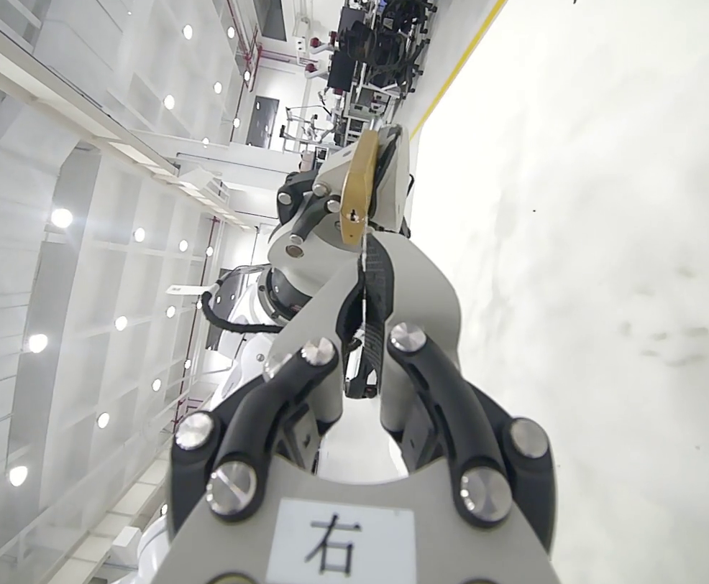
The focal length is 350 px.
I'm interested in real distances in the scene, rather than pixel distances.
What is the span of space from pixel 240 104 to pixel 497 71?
6.75 metres

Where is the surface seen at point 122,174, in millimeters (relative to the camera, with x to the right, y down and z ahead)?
(-2882, -1465, 4007)

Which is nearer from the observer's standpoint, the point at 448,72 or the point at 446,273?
the point at 446,273

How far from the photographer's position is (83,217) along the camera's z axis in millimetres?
3503

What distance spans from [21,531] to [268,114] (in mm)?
6635

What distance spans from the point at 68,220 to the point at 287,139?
12.669 feet

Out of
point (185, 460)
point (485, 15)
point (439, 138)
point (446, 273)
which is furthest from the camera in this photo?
point (485, 15)

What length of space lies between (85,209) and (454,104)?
437.0 centimetres

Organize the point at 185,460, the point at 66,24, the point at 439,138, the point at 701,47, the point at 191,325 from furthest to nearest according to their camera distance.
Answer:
the point at 191,325
the point at 66,24
the point at 439,138
the point at 701,47
the point at 185,460

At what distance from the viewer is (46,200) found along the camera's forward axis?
295.2cm

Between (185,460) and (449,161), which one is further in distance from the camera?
(449,161)

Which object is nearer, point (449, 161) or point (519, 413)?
point (519, 413)

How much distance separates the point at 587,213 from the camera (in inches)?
8.07

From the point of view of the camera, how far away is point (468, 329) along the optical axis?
35.4 cm

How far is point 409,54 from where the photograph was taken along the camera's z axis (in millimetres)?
3936

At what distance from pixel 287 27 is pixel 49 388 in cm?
652.8

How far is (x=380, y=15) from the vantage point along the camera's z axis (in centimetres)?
381.6

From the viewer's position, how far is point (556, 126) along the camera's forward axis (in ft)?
0.78

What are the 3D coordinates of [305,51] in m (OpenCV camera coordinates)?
(-0.848, -4.353, 5.697)

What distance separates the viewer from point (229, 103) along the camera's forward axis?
5832 millimetres

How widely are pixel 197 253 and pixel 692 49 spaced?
6922mm

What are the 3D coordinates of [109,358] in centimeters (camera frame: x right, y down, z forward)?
(-325.7, 89.5, 450.8)

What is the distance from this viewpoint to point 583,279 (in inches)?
8.10
